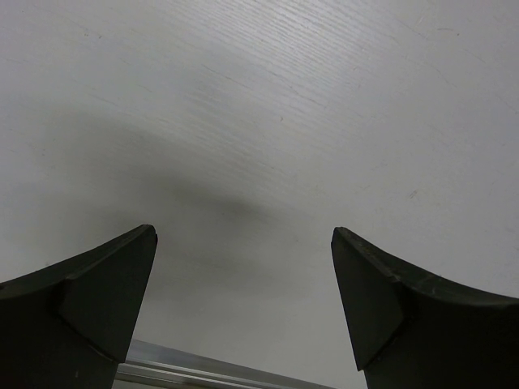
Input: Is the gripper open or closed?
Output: It is open.
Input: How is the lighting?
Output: The lighting is fairly dim, with a soft shadow on the pale surface.
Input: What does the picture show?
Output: Two dark gripper fingers are above a plain, pale grey-white surface with a metallic strip along the bottom.
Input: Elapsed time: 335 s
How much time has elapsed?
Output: 335 seconds have elapsed.
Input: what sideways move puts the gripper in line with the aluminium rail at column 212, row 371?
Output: Left by 3.2 cm.
